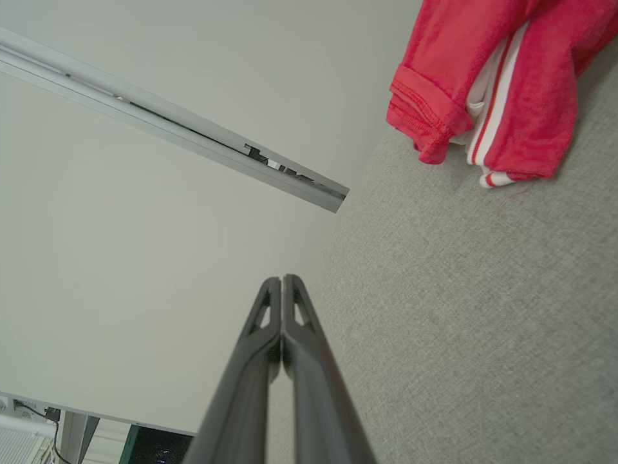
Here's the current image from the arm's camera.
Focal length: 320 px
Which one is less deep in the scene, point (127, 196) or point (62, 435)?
Point (127, 196)
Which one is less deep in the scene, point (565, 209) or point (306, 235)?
Point (565, 209)
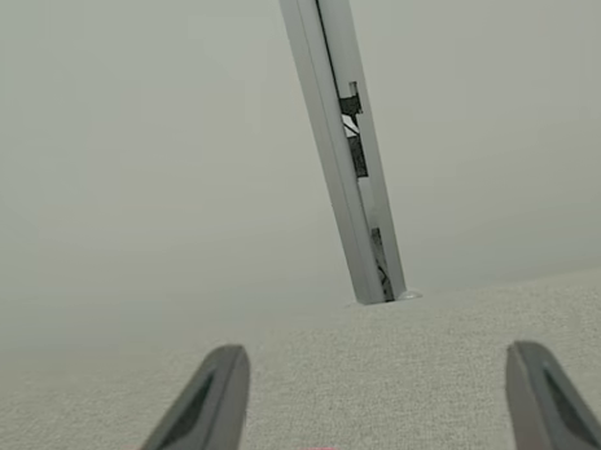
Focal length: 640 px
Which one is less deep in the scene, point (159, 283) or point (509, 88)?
Point (509, 88)
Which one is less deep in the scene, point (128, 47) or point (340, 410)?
Point (340, 410)
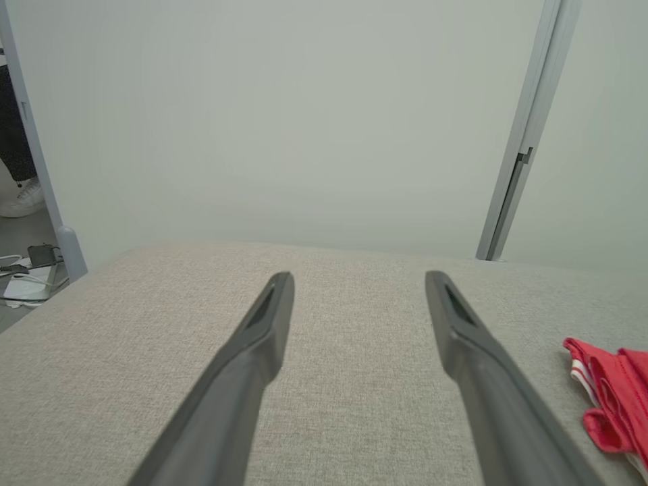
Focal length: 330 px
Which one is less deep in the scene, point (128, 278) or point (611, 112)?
Point (128, 278)
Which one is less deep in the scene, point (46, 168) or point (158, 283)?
Point (158, 283)
